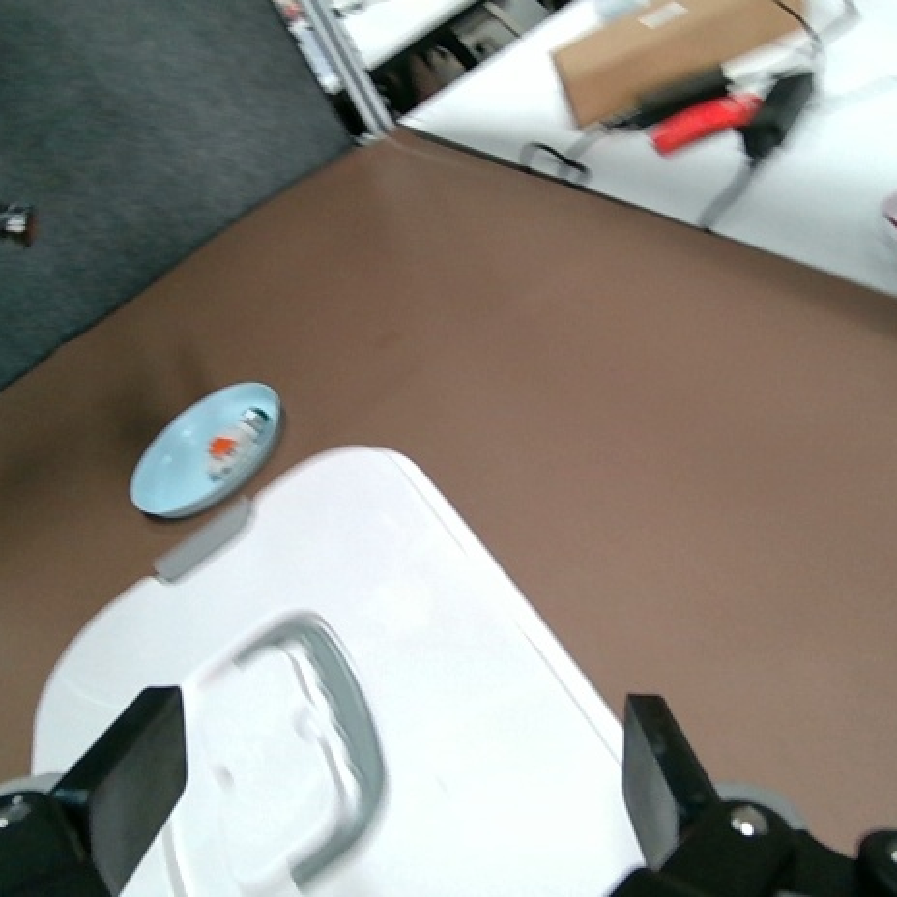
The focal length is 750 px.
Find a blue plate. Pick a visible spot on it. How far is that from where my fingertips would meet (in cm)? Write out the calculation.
Where the fingertips would meet: at (412, 709), depth ≈ 16.4 cm
Blue plate: at (171, 486), depth ≈ 77.6 cm
Forward = object depth − fingertip depth = 77.6 − 16.4 = 61.2 cm
Right of the fingertips ≈ -29.1 cm
Down from the fingertips ≈ -0.9 cm
Straight-line distance = √(forward² + right² + down²) = √(61.2² + (-29.1)² + (-0.9)²) = 67.8 cm
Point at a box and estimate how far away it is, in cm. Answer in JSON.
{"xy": [723, 16], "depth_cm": 90.4}
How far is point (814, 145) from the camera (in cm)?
72.1
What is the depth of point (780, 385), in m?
0.526
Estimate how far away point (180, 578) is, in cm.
40.7
